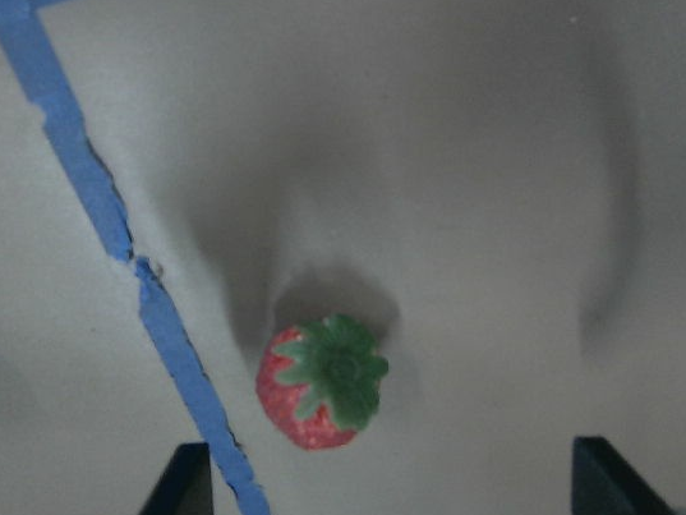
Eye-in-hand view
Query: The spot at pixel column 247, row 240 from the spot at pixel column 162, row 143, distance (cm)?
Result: Roughly 3 cm.
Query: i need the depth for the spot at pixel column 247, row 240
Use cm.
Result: Roughly 14 cm.
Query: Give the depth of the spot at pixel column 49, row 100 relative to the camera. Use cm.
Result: Roughly 12 cm.
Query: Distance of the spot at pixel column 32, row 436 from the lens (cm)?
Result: Roughly 17 cm.
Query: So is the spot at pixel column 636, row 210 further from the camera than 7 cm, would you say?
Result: Yes.
